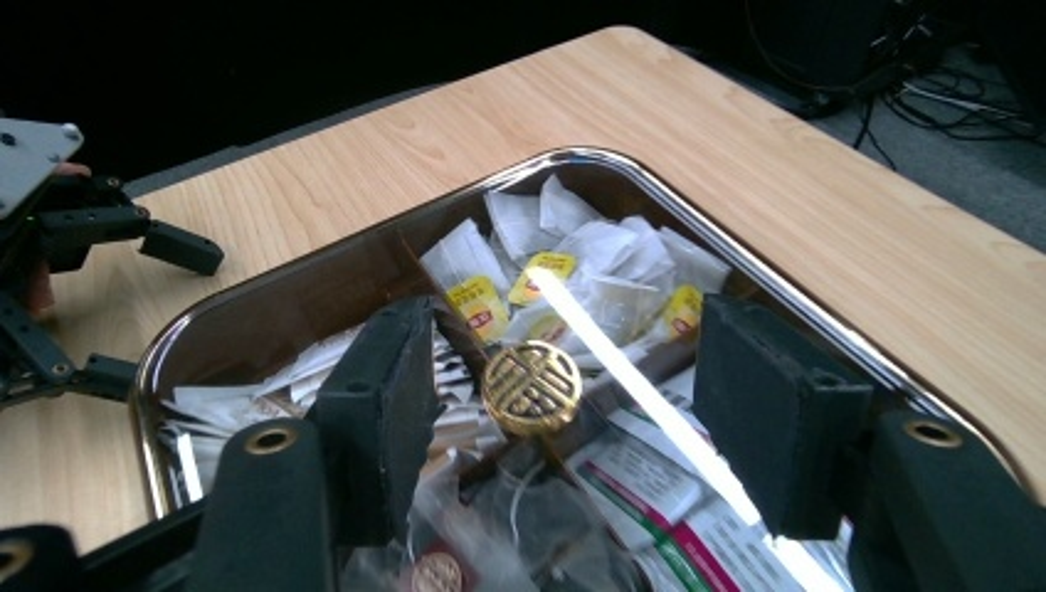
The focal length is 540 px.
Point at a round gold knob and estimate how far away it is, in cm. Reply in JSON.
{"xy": [531, 386], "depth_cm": 17.8}
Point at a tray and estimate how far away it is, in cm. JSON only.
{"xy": [593, 161], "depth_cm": 29.2}
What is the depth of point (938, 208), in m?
0.344
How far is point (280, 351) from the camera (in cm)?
27.1
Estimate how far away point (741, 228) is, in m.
0.339
